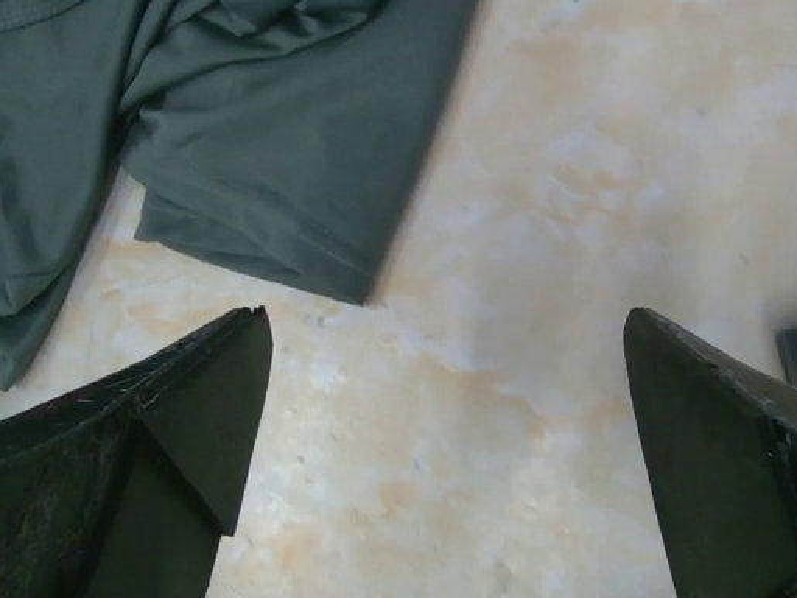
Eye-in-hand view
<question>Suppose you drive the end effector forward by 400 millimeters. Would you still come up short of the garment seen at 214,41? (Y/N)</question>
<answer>N</answer>
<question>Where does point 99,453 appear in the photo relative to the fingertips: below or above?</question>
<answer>below</answer>
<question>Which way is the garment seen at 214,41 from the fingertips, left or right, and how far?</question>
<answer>100 millimeters left</answer>
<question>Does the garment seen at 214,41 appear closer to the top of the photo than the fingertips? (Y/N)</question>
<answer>Y</answer>
